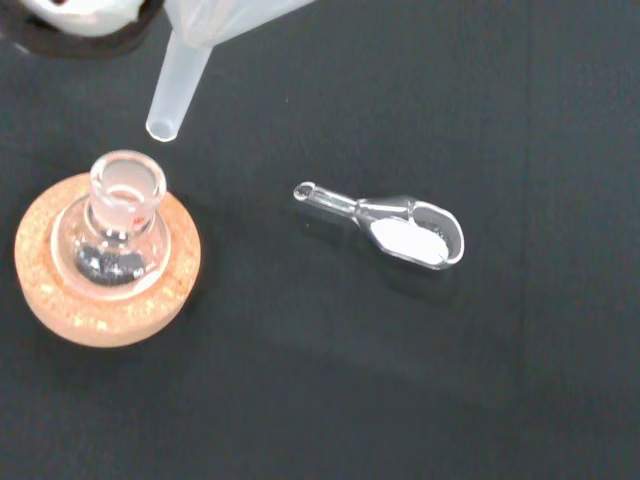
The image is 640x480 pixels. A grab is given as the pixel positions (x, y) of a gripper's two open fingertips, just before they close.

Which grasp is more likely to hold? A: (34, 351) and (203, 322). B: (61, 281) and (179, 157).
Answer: B

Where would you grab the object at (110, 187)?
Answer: [[18, 194], [206, 186]]

